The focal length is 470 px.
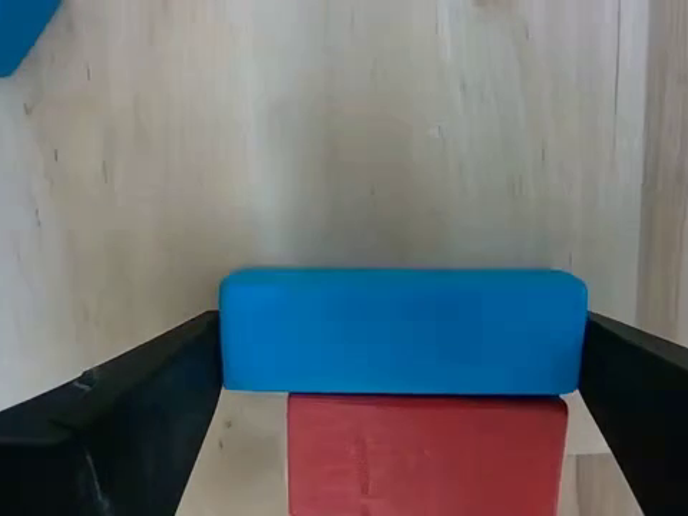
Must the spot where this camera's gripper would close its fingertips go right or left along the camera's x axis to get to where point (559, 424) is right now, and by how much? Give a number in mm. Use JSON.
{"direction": "right", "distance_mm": 28}

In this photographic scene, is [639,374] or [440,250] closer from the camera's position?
[639,374]

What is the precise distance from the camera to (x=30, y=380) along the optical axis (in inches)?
4.55

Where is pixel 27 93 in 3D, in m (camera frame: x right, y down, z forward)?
(-0.068, -0.035, 0.102)

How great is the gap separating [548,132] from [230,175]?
6.9 cm

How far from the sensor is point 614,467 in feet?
0.36

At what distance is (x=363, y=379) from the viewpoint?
94 mm

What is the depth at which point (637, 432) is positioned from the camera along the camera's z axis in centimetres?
8.3

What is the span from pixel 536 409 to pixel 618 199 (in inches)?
1.91

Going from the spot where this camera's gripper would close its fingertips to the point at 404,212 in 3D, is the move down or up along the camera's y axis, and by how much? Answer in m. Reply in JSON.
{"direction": "up", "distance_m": 0.027}

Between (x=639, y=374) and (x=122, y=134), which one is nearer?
(x=639, y=374)

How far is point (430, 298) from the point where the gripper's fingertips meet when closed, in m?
0.02

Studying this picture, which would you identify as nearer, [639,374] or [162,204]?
[639,374]

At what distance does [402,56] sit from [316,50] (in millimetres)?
18

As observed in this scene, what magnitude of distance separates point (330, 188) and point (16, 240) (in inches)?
2.87

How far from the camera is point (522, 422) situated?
0.09 metres

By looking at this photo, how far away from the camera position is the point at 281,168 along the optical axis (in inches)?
4.01

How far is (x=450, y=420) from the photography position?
0.09 m

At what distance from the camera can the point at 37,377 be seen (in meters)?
0.12

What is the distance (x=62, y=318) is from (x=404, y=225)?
0.272 feet

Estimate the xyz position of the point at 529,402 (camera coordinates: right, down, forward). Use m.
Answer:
(0.038, 0.030, 0.094)

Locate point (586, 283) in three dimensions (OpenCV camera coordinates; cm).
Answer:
(5.5, 0.6, 10.2)

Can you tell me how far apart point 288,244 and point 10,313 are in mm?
68

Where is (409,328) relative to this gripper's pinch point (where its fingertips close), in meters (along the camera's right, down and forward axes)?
(-0.003, -0.004, -0.017)

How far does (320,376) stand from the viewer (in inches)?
3.71
